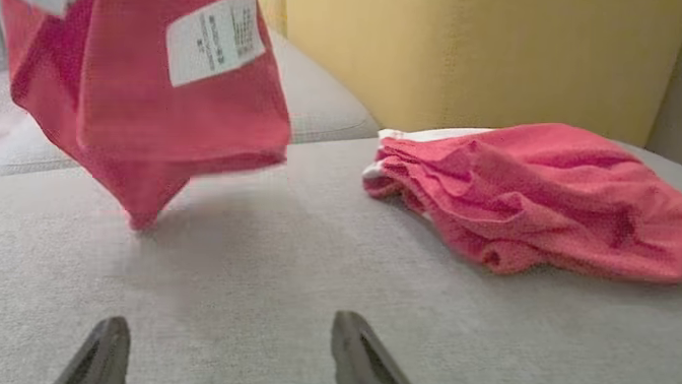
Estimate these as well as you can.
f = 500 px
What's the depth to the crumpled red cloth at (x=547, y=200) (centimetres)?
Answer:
28.9 cm
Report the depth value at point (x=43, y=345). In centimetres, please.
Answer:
21.3 cm
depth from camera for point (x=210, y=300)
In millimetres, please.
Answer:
253 mm
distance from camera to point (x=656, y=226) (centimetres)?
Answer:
29.1 cm
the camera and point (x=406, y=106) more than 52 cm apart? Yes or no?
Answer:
yes
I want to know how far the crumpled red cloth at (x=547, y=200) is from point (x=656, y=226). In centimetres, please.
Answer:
5.4 cm
